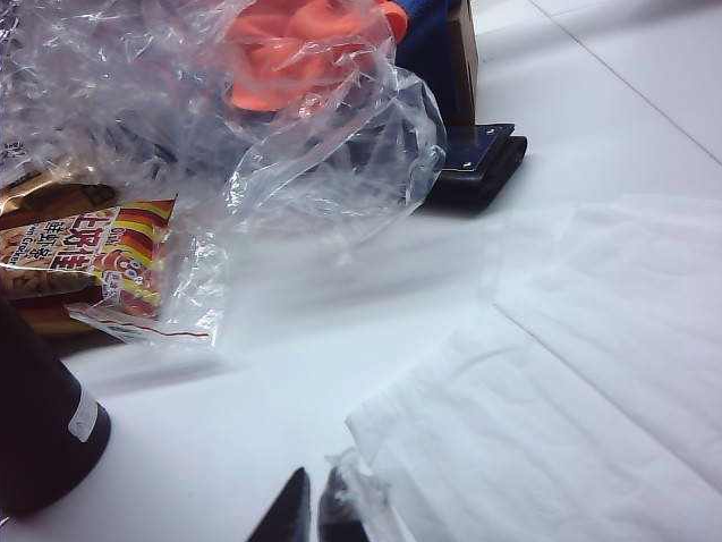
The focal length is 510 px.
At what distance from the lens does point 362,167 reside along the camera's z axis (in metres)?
0.337

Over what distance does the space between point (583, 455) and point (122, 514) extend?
0.678 feet

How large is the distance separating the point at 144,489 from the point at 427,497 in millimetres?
138

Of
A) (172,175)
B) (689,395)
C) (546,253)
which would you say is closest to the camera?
(689,395)

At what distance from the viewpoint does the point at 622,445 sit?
0.203 m

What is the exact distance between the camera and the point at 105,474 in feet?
0.867

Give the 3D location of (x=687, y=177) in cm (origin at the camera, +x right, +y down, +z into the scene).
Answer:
(20.7, -5.9, 32.6)

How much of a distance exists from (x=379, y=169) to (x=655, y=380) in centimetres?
19.7

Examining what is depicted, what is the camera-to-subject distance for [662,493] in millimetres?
185

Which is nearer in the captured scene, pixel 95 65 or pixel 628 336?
pixel 628 336

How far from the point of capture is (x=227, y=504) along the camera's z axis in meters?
0.233

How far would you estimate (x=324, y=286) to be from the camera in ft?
1.113

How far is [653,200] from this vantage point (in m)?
0.316

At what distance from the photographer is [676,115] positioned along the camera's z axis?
1.280 feet

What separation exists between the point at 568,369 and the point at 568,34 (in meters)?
0.485

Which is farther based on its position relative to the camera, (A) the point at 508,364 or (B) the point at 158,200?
(B) the point at 158,200

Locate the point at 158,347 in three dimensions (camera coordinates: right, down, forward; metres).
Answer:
(-0.130, 0.049, 0.334)

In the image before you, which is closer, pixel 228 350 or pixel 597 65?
pixel 228 350

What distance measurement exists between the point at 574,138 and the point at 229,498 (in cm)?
34.7

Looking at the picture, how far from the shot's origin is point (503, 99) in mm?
495

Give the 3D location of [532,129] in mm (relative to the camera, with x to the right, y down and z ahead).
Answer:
(143, -118, 431)

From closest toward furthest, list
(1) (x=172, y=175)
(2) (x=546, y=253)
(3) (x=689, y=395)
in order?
1. (3) (x=689, y=395)
2. (2) (x=546, y=253)
3. (1) (x=172, y=175)

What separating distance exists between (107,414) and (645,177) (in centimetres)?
36.3
